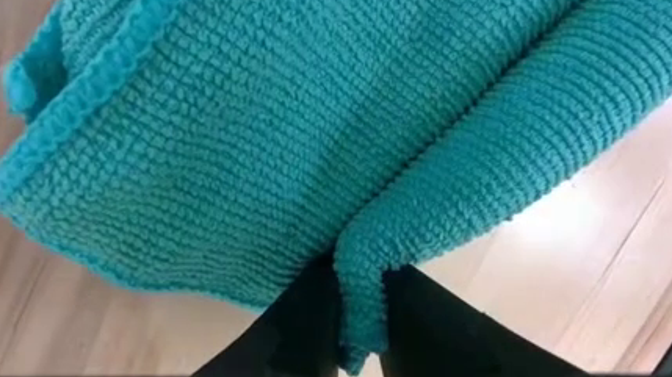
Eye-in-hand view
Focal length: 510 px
> Could you work out the distance between pixel (619, 351) and pixel (511, 129)?
1: 4 in 2: 2 in
1: 4 in
> Looking at this photo, what's the depth of pixel (525, 136)?
1: 4 in 2: 2 in
1: 4 in
> Of pixel (494, 50) and pixel (96, 160), which one is farther from the camera?
1: pixel (494, 50) 2: pixel (96, 160)
1: pixel (494, 50)
> Tell me the distance between pixel (525, 136) and pixel (112, 360).
1: 1 in 2: 4 in 3: 2 in
2: 4 in
> Say the depth of pixel (619, 351).
1: 22 in 2: 12 in 3: 7 in
3: 7 in
> camera to pixel (511, 129) distance pls
1: 2 in 2: 4 in
2: 4 in
> What depth would a depth sensor at the camera report for pixel (639, 268)?
1: 14 in 2: 6 in 3: 9 in
2: 6 in
